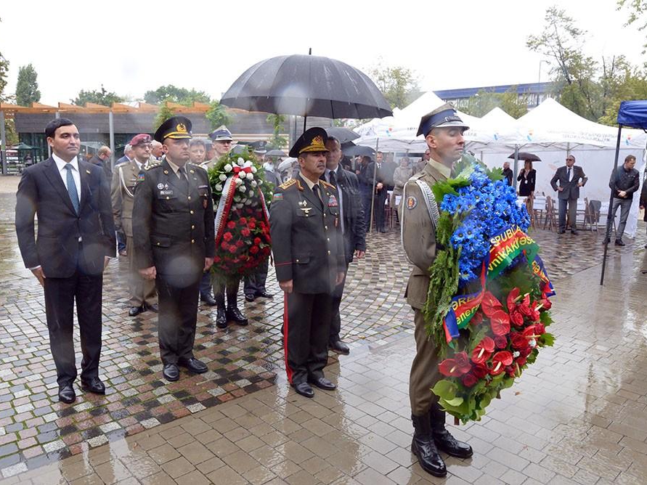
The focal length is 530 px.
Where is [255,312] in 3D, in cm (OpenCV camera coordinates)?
(-85, 88, 665)

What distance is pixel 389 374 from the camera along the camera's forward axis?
494 cm

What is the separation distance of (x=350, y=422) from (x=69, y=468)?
1.93m

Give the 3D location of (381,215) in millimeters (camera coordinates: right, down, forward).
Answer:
(1545, -726, 14255)

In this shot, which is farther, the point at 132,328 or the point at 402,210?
the point at 132,328

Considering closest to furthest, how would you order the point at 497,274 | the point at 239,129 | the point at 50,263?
1. the point at 497,274
2. the point at 50,263
3. the point at 239,129

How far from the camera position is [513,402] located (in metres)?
4.49

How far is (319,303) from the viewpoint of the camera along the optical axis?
15.3ft

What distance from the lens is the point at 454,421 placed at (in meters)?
3.27

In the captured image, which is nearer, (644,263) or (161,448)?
(161,448)

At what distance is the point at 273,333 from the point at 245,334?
31 cm

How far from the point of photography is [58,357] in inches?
163

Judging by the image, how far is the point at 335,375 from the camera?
4.89 metres

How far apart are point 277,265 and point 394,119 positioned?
10.3 m

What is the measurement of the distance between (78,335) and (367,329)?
3.15 meters

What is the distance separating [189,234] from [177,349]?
1.04 meters

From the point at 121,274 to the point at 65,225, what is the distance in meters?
4.54

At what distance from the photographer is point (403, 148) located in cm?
1555

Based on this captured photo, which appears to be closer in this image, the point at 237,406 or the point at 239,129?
the point at 237,406

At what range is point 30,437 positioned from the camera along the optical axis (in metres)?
3.62

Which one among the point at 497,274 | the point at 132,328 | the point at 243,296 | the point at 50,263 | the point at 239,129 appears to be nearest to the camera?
the point at 497,274

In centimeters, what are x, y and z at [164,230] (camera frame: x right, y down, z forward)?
(-136, -10, 454)

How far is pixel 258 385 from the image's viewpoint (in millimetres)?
4593
